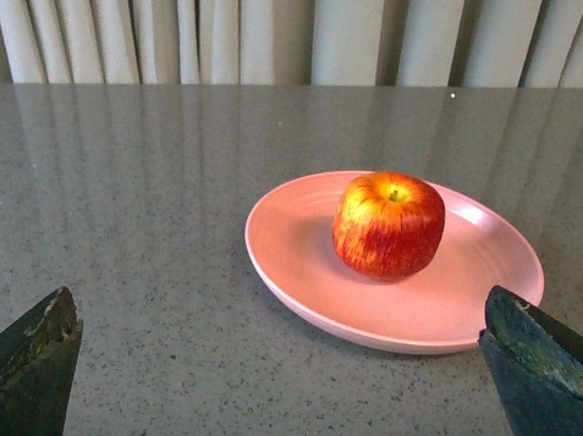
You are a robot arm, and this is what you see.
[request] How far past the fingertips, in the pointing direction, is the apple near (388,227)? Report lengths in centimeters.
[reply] Around 16.6 centimeters.
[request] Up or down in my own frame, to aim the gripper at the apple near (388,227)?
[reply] Down.
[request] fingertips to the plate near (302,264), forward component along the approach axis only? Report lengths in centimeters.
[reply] Around 19.6 centimeters.
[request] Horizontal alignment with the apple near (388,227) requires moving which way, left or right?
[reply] Right.
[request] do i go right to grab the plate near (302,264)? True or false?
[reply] True.
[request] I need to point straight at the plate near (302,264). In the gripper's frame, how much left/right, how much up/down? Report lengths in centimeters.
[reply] Right 4.4 centimeters, then down 14.8 centimeters.
